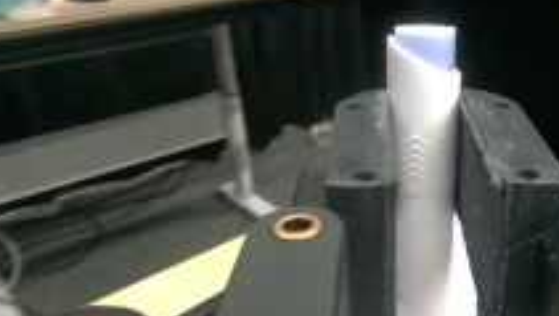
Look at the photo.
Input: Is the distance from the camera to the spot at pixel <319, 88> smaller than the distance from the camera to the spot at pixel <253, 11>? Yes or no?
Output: no
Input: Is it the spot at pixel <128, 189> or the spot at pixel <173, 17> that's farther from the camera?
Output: spot at pixel <128, 189>
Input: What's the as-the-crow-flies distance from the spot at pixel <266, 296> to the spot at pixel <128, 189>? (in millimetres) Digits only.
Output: 2142
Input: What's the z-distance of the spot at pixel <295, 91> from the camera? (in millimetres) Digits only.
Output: 2361
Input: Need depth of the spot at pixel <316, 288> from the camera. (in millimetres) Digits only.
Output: 65
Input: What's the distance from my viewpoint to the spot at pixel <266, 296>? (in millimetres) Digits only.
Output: 65
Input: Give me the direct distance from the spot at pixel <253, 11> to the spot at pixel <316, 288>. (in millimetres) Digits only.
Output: 1169
